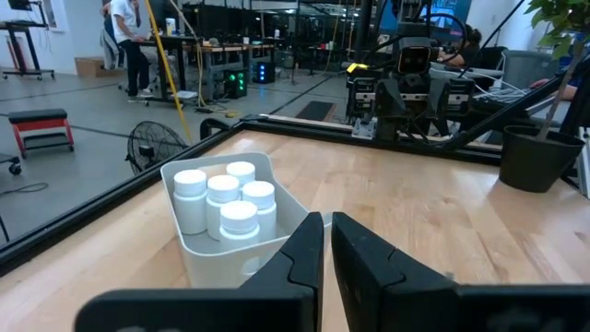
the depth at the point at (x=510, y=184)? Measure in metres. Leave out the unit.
0.566

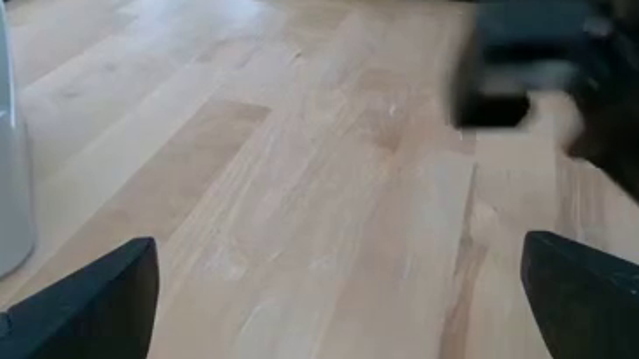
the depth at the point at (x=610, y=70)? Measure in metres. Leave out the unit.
0.164

